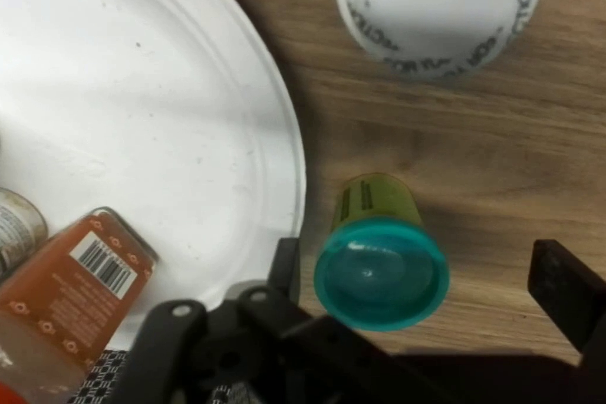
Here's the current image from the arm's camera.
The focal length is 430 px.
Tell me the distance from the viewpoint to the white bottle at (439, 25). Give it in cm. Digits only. 9.2
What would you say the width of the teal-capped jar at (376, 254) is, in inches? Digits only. 1.9
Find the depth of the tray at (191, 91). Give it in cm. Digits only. 18.4
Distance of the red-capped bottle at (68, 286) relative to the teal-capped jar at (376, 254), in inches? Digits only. 5.0
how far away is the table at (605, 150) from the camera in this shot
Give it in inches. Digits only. 7.6
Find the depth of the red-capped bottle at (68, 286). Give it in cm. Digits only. 17.7
